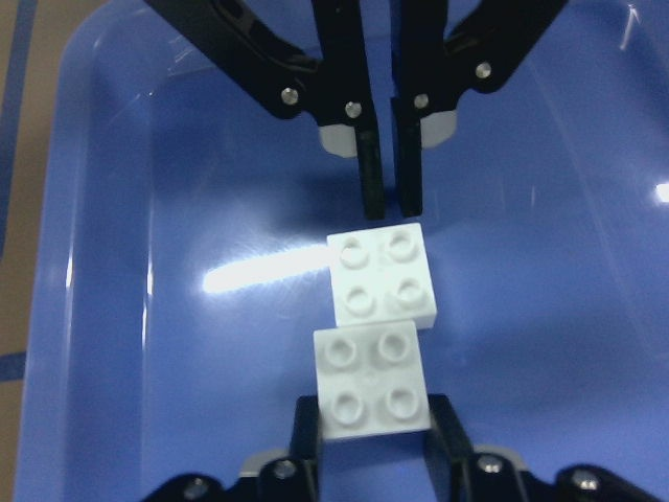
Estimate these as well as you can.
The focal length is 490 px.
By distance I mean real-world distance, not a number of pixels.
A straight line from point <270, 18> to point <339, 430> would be 17 centimetres long.
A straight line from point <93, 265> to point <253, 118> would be 9 centimetres long.
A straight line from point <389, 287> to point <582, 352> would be 7 centimetres long.
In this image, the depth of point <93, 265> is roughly 17 centimetres.
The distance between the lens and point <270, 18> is 21 centimetres.
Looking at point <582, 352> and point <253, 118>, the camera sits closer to point <582, 352>.
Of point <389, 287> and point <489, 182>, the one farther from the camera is point <489, 182>.
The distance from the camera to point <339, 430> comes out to 13 centimetres.
